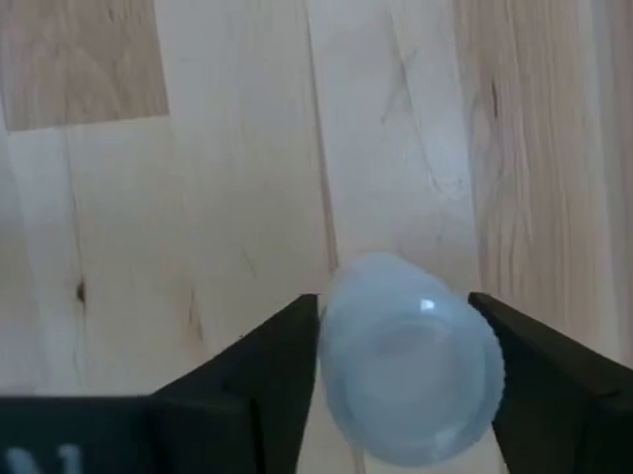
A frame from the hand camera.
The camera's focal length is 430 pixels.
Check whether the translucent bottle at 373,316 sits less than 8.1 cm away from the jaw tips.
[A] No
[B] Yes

B

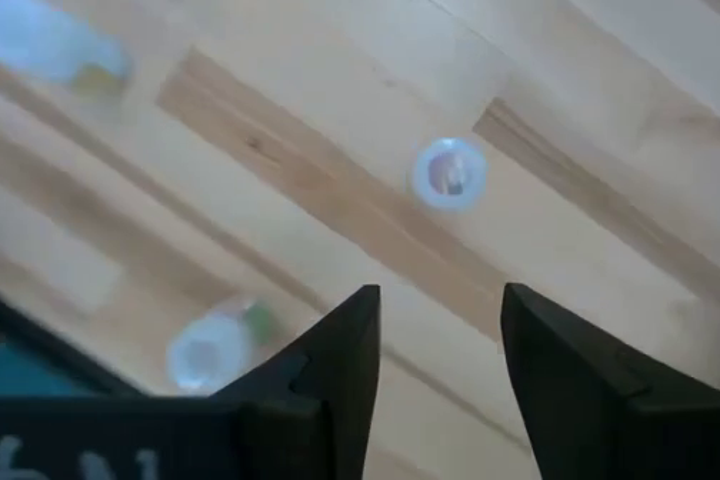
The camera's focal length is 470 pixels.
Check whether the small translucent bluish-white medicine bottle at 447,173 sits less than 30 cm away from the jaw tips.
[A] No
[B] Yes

B

